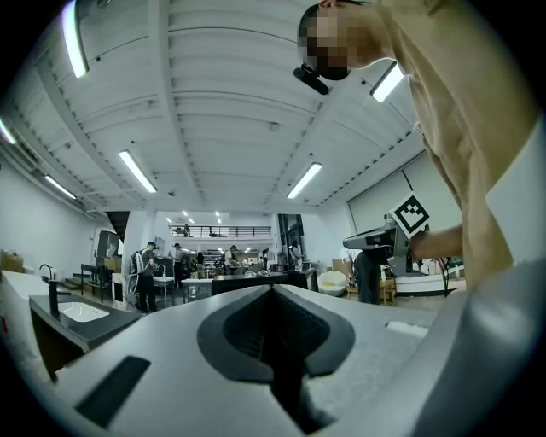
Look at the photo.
(1) Which object, pixel (226, 171) or pixel (311, 121), has more distance to the camera?
Solution: Pixel (226, 171).
(2) Which object, pixel (172, 151) or pixel (271, 196), has more distance to the camera?
Solution: Pixel (271, 196).
(3) Which object, pixel (227, 144) or pixel (281, 191), has more distance to the camera?
Solution: Pixel (281, 191).
